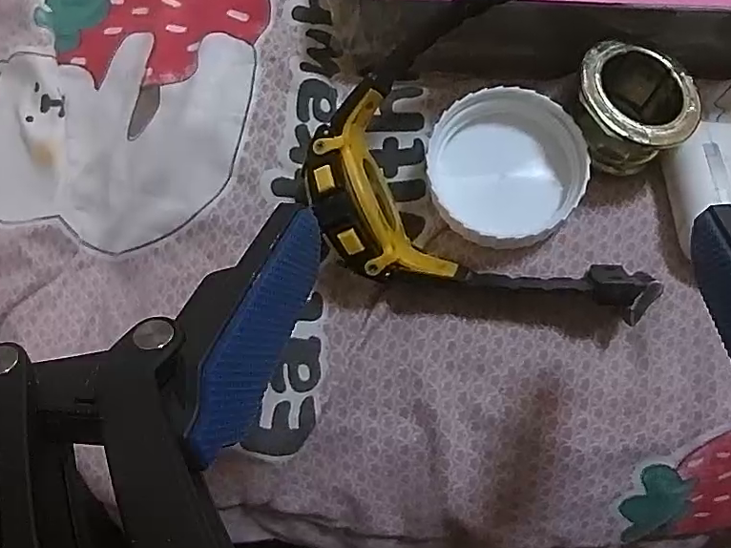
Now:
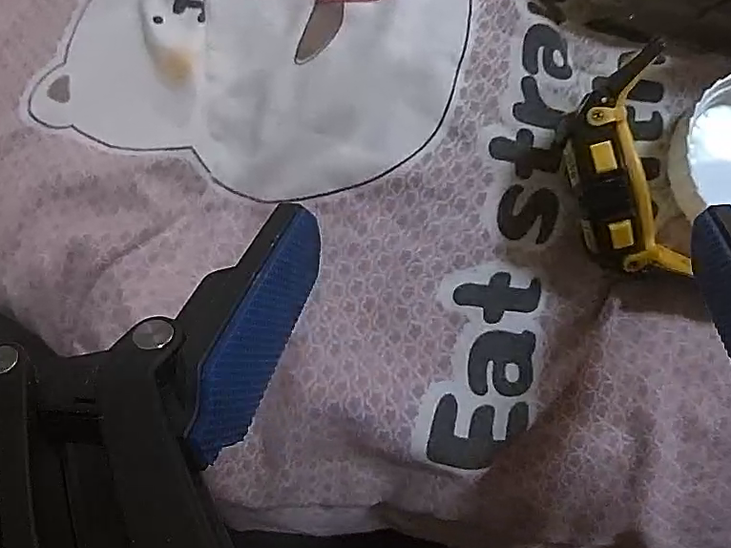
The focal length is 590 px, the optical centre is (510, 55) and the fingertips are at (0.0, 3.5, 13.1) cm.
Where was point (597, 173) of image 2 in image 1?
[320, 193]
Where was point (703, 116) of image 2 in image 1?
[456, 136]
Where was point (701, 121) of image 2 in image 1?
[454, 140]
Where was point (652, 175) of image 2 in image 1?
[414, 193]
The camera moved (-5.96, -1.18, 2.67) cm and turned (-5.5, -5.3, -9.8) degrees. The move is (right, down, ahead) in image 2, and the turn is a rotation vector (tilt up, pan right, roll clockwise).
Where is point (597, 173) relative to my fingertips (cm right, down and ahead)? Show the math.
Same point in image 1: (320, 193)
Lens distortion: small
Corrected for the turn = (320, 193) rotated by (5.5, 5.3, 9.8) degrees = (366, 104)
Shift in x = 366 - 597 = -231 px
Pixels from centre = 366 - 510 = -144 px
Depth = (focal length * move right - pixels from centre * move ahead) / shift = (590 * (-5.96) - (-144) * 2.67) / (-231) = (-3516.4 - (-384.48)) / (-231) = -3131.92 / (-231) = 13.6 cm
Right of the camera = (x - centre x) * depth / focal length = (597 - 510) * 13.6 / 590 = 2.0 cm
Down from the camera = (y - centre y) * depth / focal length = (173 - 55) * 13.6 / 590 = 2.7 cm
From the fingertips = (right, down, depth) - fingertips = (2.0, 2.7, 13.6) - (0.0, 3.5, 13.1) = (2.0, -0.8, 0.5) cm
Between the fingers? maybe
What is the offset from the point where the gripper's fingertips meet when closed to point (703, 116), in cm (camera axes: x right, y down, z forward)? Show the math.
Same point in image 1: (456, 136)
Lens distortion: small
Corrected for the turn = (456, 136) rotated by (5.5, 5.3, 9.8) degrees = (503, 73)
Shift in x = 503 - 703 = -200 px
Pixels from centre = 503 - 510 = -7 px
Depth = (focal length * move right - pixels from centre * move ahead) / shift = (590 * (-5.96) - (-7) * 2.67) / (-200) = (-3516.4 - (-18.69)) / (-200) = -3497.71 / (-200) = 17.5 cm
Right of the camera: about 6.0 cm
Down from the camera: about 1.9 cm
From the fingertips = (right, down, depth) - fingertips = (6.0, 1.9, 17.5) - (0.0, 3.5, 13.1) = (6.0, -1.6, 4.4) cm
Between the fingers? no
